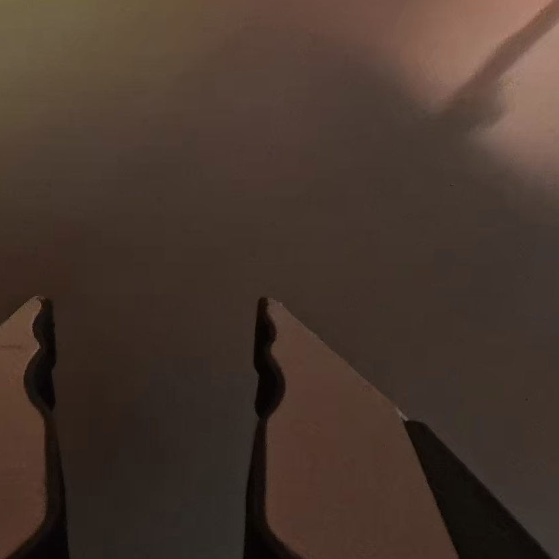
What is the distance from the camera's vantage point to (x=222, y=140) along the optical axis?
0.728 feet

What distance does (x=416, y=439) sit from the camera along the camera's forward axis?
0.305 feet

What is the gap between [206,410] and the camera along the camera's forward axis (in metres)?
0.16

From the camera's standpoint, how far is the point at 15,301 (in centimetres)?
17.4

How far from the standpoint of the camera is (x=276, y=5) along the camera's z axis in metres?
0.27

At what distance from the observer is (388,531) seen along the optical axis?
0.243ft

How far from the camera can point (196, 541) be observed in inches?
5.63

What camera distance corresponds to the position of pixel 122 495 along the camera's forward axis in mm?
146
